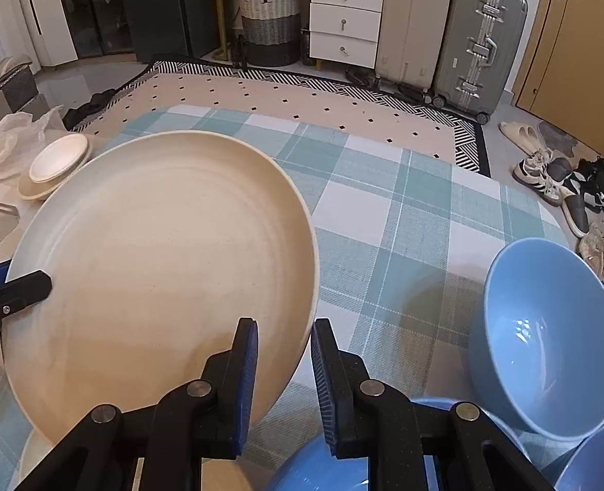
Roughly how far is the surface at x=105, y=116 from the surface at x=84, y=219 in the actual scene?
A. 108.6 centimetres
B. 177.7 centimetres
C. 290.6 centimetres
B
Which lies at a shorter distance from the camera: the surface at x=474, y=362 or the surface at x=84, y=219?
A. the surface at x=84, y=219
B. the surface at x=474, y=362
A
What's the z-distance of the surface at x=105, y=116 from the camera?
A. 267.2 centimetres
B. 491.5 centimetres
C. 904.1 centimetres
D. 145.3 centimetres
D
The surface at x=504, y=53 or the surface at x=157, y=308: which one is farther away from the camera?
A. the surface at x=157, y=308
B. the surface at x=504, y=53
B
